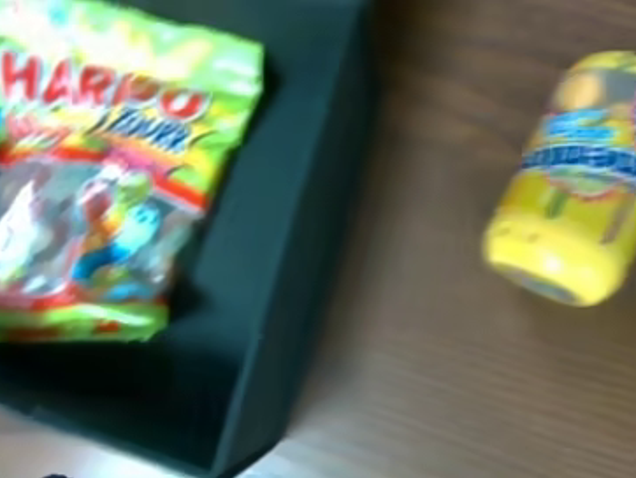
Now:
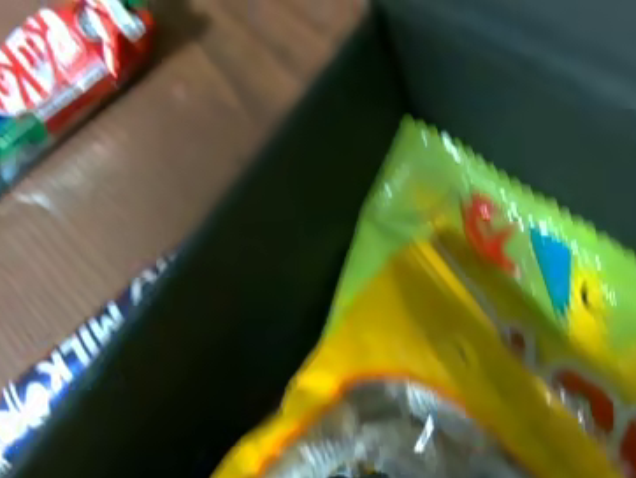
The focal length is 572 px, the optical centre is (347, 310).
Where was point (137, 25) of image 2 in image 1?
out of view
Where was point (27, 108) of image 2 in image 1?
out of view
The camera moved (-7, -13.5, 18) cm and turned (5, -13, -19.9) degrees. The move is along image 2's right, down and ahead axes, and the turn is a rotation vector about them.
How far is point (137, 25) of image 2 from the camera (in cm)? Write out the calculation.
Same point in image 1: out of view, so can't triangulate
Depth by eye: about 19.4 cm
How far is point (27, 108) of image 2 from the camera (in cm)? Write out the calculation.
Same point in image 1: out of view, so can't triangulate
Depth by eye: about 20.0 cm
